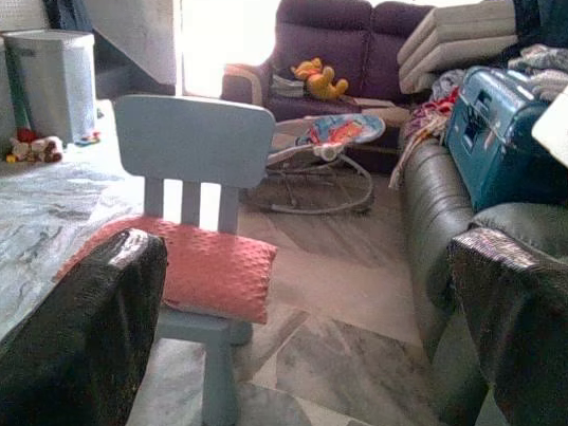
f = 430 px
What depth does the camera see the spot at pixel [227, 249] at, in cm?
Answer: approx. 90.4 centimeters
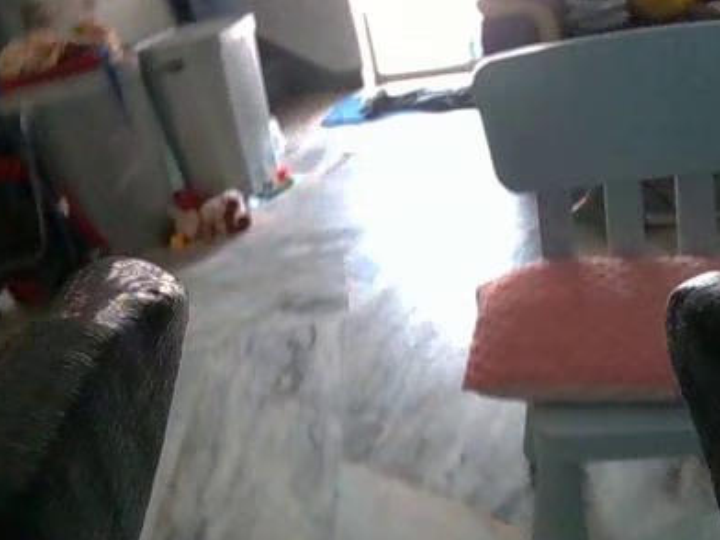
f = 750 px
What depth does the camera see the pillow at [630, 324] at, in cm?
Answer: approx. 82.7 centimeters
